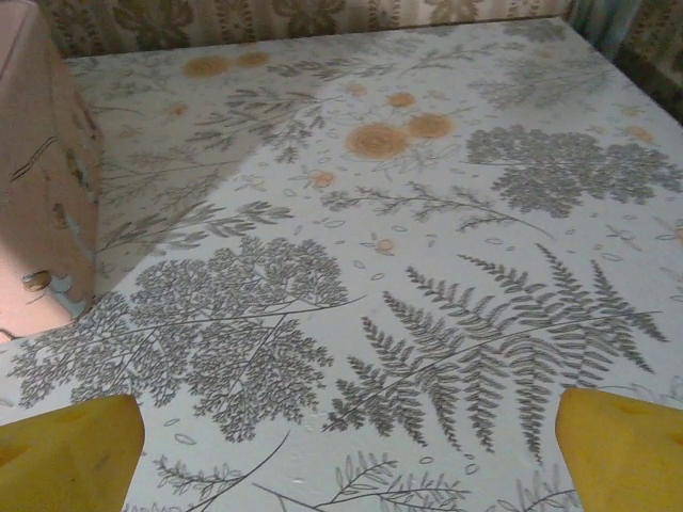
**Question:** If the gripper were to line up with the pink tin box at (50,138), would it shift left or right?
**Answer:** left

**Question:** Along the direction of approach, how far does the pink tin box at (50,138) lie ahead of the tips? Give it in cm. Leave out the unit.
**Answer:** 14.2

